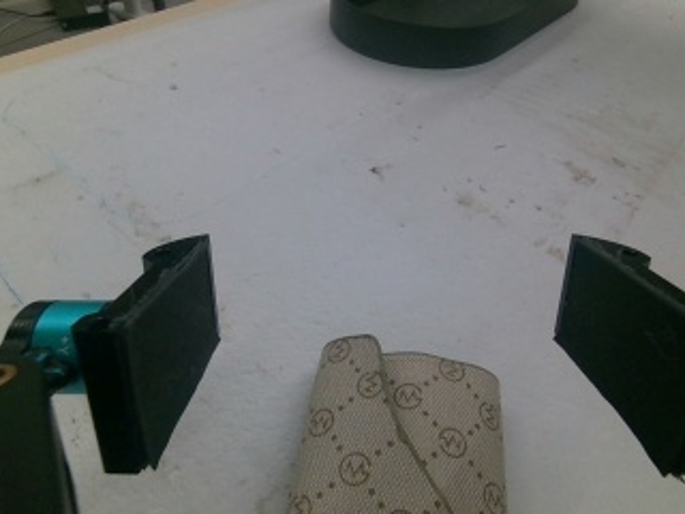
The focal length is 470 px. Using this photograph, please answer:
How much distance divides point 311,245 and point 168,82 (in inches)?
7.21

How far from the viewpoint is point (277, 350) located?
0.589 feet

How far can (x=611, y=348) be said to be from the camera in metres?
0.087

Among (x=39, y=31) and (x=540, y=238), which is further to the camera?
(x=39, y=31)

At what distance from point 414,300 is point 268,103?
6.94 inches

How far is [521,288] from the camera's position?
20.5 centimetres

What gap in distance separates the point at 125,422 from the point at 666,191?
28.9 cm

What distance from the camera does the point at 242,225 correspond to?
22.4cm

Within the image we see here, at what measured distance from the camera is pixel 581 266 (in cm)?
9.7

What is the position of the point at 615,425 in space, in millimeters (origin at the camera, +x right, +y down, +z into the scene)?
(98, 60, 164)

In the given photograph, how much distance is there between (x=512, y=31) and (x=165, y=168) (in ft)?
0.923

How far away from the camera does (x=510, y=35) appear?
0.356 m

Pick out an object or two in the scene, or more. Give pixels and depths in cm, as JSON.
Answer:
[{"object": "black oval tray", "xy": [450, 33], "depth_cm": 32.3}, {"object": "patterned cloth", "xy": [407, 435], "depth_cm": 13.1}]

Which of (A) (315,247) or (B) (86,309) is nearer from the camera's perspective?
(B) (86,309)

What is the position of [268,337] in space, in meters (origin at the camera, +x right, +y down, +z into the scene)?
(-0.029, 0.031, 0.183)

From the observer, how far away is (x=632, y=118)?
30.8 centimetres

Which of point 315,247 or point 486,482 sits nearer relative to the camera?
point 486,482

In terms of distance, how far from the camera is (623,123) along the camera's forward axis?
0.304 meters
